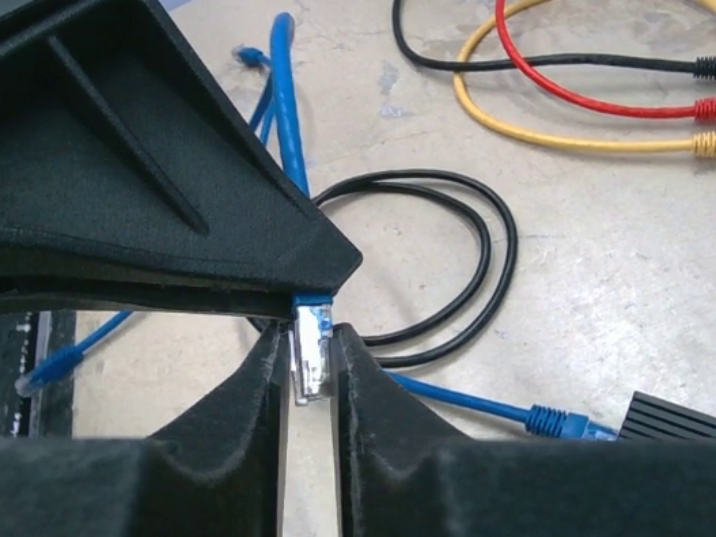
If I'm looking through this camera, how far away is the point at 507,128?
363 millimeters

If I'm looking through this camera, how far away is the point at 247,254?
126 millimeters

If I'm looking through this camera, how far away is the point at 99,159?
117 millimeters

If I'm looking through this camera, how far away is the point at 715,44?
363 millimeters

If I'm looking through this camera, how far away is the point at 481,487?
41 millimeters

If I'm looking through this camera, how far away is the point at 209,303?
137 millimeters

